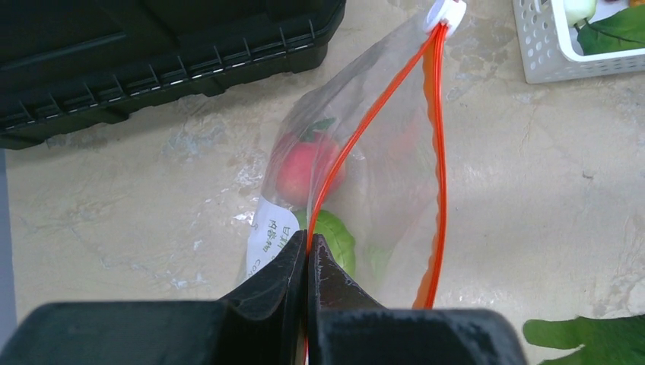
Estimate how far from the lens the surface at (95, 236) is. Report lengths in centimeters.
37.8 centimeters
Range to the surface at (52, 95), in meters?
0.266 meters
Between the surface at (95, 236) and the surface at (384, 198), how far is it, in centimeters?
33.7 centimeters
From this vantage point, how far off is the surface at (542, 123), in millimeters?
378 millimeters
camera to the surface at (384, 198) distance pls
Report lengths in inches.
14.7 inches
